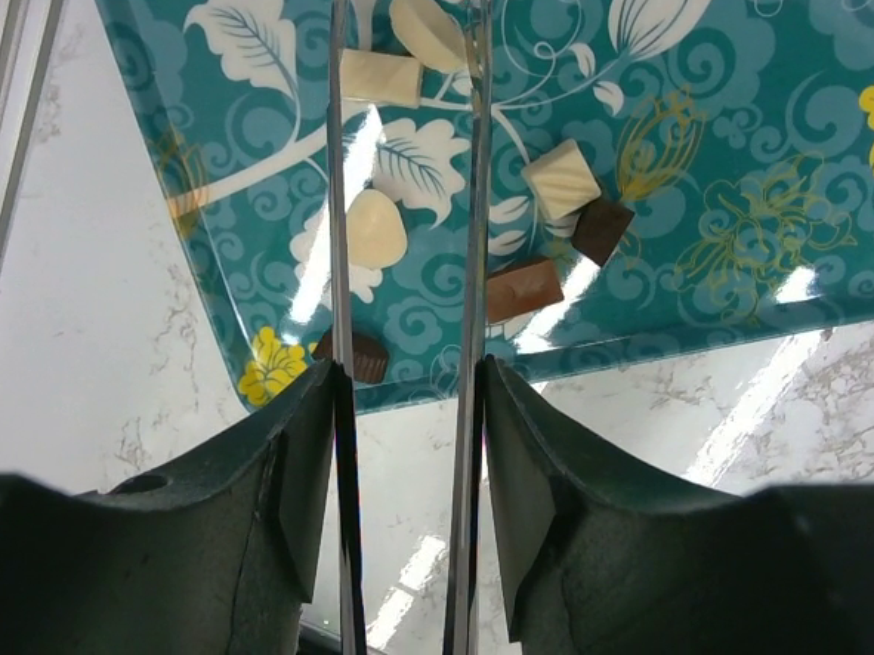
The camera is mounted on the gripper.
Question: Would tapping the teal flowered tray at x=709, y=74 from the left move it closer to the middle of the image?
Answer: no

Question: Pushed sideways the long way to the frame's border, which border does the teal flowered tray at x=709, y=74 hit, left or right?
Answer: left

